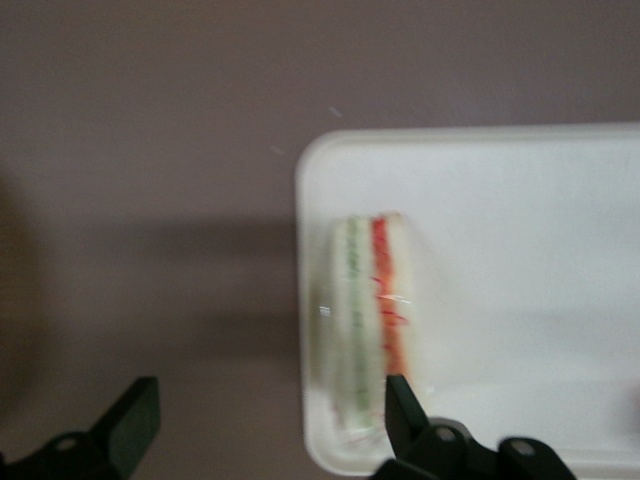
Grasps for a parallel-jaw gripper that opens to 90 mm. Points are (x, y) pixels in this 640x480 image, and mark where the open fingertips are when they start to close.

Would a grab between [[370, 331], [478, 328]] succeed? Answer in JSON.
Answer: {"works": false, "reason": "finger_hits_object"}

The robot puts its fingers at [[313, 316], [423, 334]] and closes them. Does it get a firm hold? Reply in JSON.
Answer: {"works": true}

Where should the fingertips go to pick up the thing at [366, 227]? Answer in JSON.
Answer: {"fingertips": [[315, 320], [421, 320]]}

